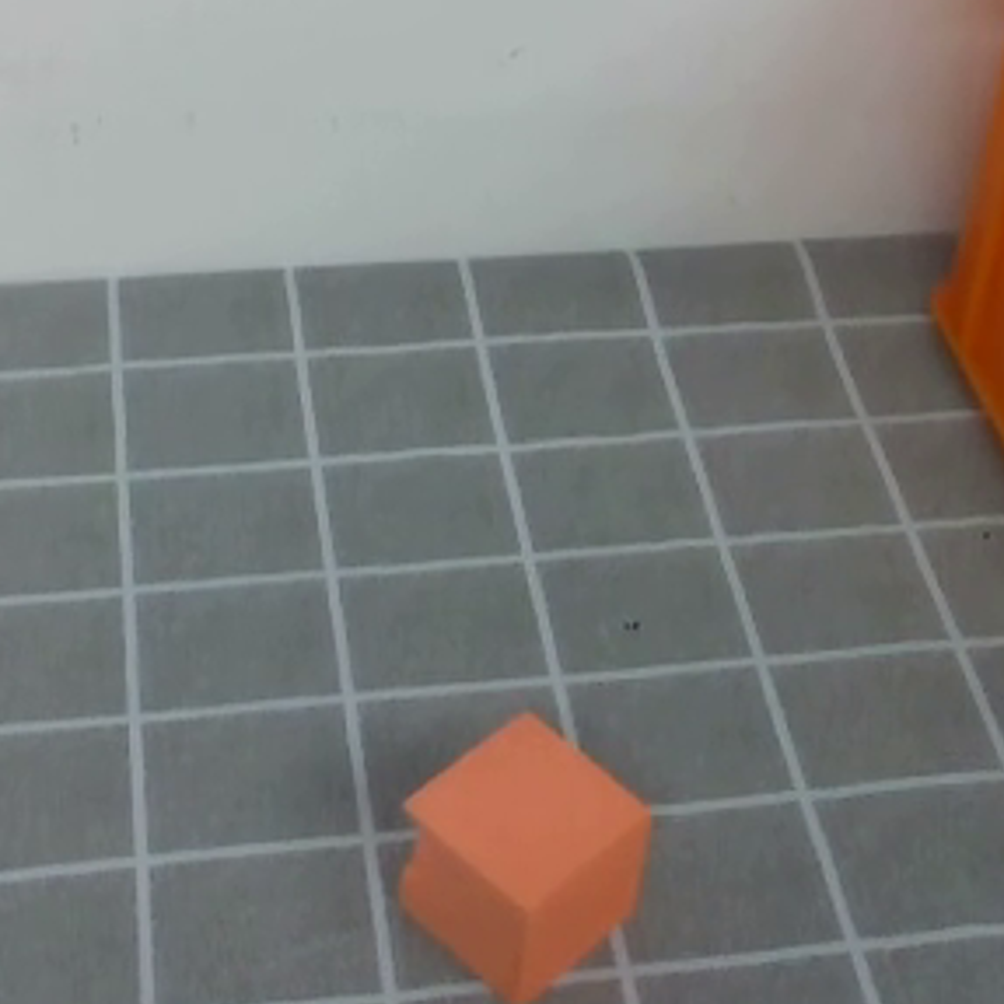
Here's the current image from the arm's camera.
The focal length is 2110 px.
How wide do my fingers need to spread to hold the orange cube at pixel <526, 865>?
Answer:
50 mm.
